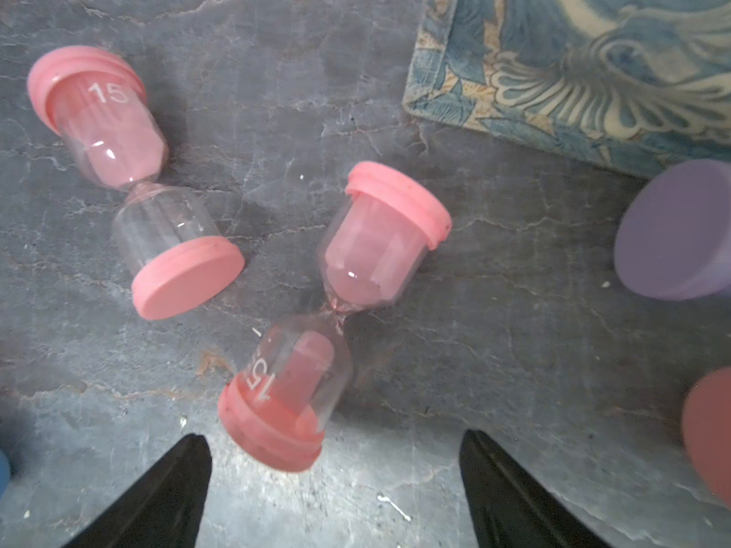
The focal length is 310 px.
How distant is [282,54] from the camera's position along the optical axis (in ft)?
0.492

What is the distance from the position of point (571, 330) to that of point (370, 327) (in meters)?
0.082

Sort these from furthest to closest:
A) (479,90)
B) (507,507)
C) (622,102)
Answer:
(479,90)
(622,102)
(507,507)

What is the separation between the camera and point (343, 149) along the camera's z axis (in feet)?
0.476

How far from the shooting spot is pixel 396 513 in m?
0.131

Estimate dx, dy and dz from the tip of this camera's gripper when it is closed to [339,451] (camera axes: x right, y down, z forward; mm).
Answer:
(-3, 22, 39)

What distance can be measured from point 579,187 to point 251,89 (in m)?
0.157

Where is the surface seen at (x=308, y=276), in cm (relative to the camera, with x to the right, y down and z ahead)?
(-2.7, 0.1, 14.1)

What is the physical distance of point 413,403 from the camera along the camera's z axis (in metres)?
0.135

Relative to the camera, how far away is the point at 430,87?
5.43 inches

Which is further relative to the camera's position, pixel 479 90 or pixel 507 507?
pixel 479 90

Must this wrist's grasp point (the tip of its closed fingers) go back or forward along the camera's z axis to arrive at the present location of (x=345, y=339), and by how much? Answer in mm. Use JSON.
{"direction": "forward", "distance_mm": 43}

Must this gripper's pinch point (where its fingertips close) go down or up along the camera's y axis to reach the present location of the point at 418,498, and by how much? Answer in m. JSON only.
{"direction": "down", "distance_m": 0.038}

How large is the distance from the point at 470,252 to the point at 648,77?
0.072 m

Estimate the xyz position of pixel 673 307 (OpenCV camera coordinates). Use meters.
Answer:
(0.122, 0.013, 0.136)

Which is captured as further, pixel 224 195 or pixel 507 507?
pixel 224 195

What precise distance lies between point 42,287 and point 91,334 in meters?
0.038

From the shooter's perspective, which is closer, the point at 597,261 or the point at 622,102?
the point at 622,102

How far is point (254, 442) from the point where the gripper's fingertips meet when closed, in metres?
0.030

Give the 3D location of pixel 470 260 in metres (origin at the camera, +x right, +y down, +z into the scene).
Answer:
(0.045, -0.005, 0.139)

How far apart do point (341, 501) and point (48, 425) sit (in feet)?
0.492

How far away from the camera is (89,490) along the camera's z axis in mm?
135

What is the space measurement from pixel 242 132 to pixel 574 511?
21.1cm

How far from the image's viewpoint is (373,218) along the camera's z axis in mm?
110

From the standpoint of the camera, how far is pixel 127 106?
11.8 centimetres

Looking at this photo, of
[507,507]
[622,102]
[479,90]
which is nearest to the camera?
[507,507]

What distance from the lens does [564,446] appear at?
0.433 ft
